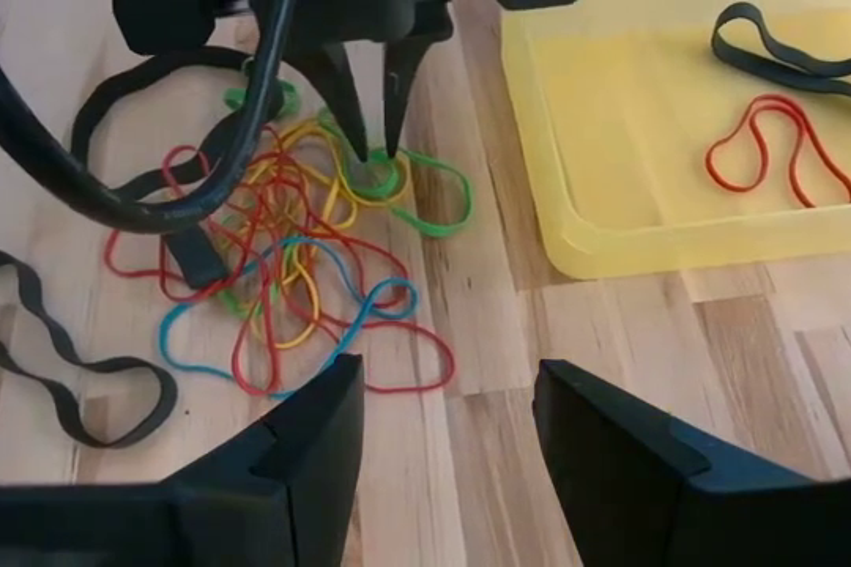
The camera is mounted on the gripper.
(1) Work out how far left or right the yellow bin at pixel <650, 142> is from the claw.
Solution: Right 12.9 cm
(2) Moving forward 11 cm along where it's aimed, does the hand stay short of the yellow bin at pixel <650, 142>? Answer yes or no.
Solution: Yes
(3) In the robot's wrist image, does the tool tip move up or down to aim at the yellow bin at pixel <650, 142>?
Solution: Up
